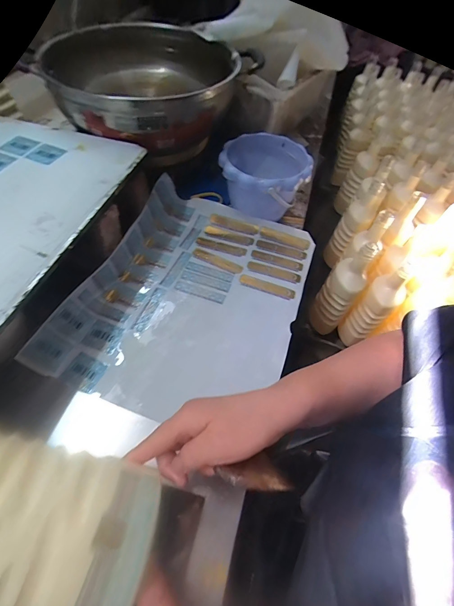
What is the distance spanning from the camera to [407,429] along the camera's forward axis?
0.237 metres

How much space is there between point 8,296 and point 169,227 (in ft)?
1.001

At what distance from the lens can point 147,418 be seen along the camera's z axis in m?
0.389

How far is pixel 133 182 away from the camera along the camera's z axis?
0.459 m

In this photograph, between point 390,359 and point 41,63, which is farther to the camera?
point 41,63

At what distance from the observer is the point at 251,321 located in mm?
476

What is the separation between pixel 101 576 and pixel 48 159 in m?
0.498

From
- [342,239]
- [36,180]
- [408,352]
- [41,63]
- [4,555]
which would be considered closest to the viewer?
[4,555]

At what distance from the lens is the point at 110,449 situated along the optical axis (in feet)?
1.191

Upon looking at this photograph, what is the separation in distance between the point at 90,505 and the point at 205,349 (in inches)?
9.47

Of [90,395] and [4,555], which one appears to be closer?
[4,555]

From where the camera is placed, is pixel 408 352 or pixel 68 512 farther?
pixel 408 352

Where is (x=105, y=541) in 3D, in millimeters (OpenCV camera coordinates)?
(-85, 166, 218)

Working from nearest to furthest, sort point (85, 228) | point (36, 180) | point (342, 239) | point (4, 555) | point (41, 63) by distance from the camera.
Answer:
point (4, 555) < point (85, 228) < point (36, 180) < point (41, 63) < point (342, 239)

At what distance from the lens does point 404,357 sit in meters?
0.333

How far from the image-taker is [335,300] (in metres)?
0.664

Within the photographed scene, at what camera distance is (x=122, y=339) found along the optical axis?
439mm

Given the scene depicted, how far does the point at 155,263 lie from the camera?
524 millimetres

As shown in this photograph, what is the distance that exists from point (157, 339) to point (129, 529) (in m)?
0.244

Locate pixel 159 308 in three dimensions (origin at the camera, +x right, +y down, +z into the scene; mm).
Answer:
(-103, 9, 474)

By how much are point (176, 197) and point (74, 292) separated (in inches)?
10.37

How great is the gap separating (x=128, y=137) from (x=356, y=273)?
0.478m

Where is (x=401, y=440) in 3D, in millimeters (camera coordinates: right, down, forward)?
(130, 103, 233)
